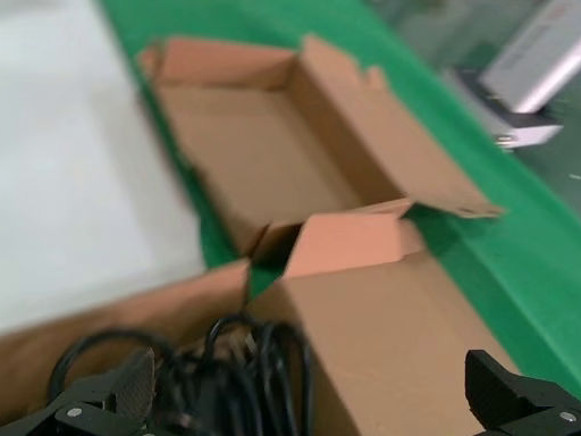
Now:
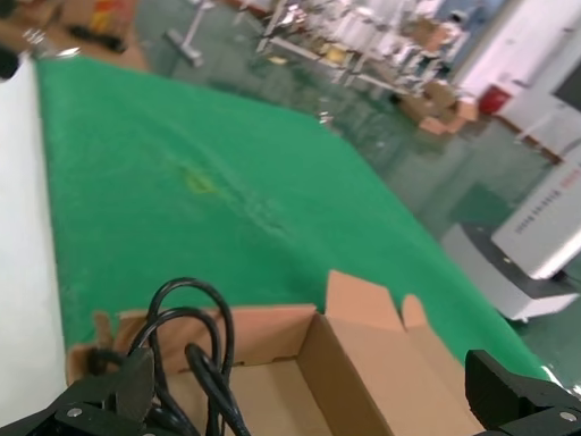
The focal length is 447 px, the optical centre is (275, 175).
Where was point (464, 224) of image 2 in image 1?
[457, 67]
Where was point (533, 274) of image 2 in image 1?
[517, 107]
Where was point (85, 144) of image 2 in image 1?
out of view
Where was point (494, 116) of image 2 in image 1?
out of view
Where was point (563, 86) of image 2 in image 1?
out of view
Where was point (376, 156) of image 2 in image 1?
[373, 12]
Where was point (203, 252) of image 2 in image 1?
[214, 29]
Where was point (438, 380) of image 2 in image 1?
[391, 114]
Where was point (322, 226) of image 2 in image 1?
[306, 23]
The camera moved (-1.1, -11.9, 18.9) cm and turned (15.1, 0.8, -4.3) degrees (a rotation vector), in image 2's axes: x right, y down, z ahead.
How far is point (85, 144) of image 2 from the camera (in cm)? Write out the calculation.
Match in image 1: out of view, so can't triangulate
Depth ≈ 50.7 cm
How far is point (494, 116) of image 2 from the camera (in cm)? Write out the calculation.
Match in image 1: out of view, so can't triangulate
Depth ≈ 658.3 cm
